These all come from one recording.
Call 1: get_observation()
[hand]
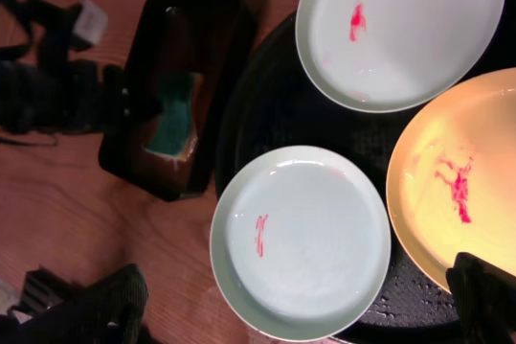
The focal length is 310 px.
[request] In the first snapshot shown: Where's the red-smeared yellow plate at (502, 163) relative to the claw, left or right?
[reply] right
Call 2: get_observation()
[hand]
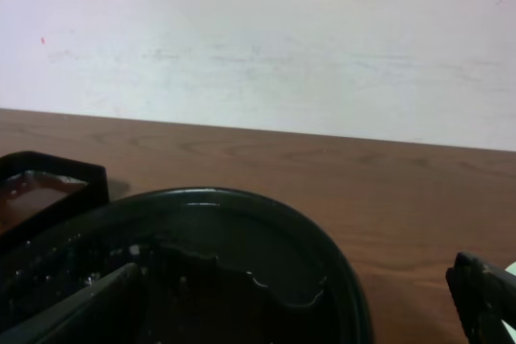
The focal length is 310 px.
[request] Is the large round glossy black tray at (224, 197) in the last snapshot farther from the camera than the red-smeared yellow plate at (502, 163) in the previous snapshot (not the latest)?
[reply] yes
